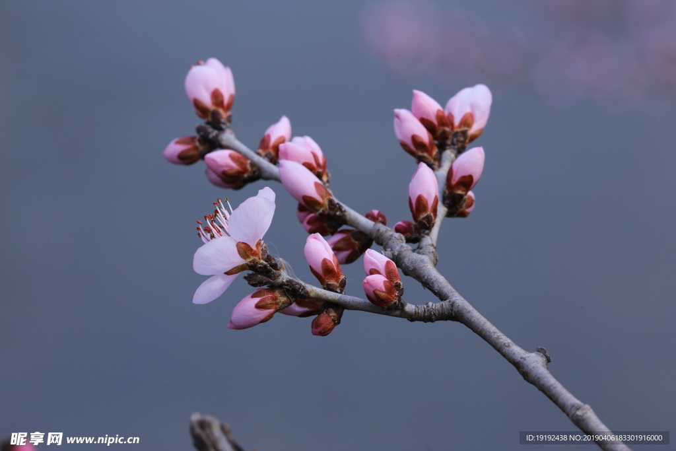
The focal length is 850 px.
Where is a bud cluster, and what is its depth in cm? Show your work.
Position in the image: (442, 123)
Edge pixels: (399, 142), (491, 102)
Apparent size = √((491 − 399)² + (142 − 102)²) = 100 px
True size ≈ 2.8 cm
Distance = focal length × true size ÷ apparent size = 850 × 2.8 ÷ 100 = 23.8 cm
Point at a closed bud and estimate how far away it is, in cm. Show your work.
Position in the image: (423, 197)
Edge pixels: (422, 163), (424, 232)
Apparent size = √((424 − 422)² + (232 − 163)²) = 69 px
True size ≈ 1.7 cm
Distance = focal length × true size ÷ apparent size = 850 × 1.7 ÷ 69 = 20.9 cm
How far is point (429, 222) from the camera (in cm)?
20.6
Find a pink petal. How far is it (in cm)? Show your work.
Position in the image: (253, 218)
Edge pixels: (236, 241), (272, 190)
Apparent size = √((272 − 236)² + (241 − 190)²) = 62 px
True size ≈ 1.3 cm
Distance = focal length × true size ÷ apparent size = 850 × 1.3 ÷ 62 = 17.8 cm
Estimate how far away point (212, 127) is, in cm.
24.4
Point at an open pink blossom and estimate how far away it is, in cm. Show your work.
Position in the image: (232, 243)
Edge pixels: (193, 301), (267, 187)
Apparent size = √((267 − 193)² + (301 − 187)²) = 136 px
True size ≈ 2.8 cm
Distance = focal length × true size ÷ apparent size = 850 × 2.8 ÷ 136 = 17.5 cm
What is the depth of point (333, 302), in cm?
18.1
